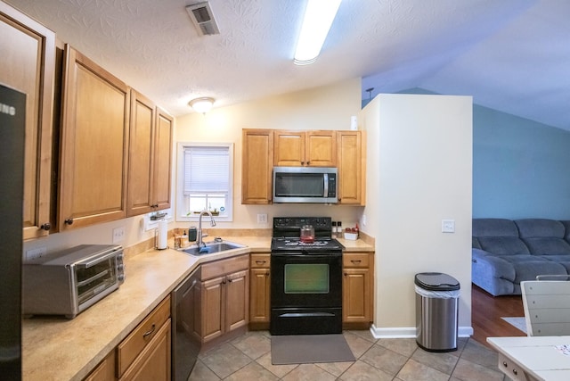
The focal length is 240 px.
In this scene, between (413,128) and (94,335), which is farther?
(413,128)

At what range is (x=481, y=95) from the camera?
4.25m

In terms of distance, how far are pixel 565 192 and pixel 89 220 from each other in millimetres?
7239

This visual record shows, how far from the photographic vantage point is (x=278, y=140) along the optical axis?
2840 millimetres

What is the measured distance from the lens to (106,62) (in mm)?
1680

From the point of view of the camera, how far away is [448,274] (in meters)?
2.54

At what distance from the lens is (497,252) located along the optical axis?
4031 millimetres

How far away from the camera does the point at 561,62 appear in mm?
2922

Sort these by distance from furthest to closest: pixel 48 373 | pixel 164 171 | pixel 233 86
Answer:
pixel 233 86, pixel 164 171, pixel 48 373

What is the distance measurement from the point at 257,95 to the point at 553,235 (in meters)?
5.62

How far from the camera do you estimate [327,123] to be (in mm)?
3229

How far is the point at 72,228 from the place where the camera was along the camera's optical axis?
1.14 m

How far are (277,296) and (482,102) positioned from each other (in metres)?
5.01

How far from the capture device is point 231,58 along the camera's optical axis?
2029 mm

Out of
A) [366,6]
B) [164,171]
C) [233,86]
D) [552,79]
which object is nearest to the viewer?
[366,6]

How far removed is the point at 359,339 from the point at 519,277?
2758 mm

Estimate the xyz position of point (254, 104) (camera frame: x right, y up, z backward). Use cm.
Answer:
(-40, 112, -318)

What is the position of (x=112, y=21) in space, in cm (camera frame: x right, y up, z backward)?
(-95, 93, -134)

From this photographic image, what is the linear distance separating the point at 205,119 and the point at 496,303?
461cm

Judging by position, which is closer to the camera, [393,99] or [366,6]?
[366,6]

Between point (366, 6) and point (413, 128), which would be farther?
point (413, 128)

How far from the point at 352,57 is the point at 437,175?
5.02 ft

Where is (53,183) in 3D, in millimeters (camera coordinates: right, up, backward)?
(-1015, 31, -1070)
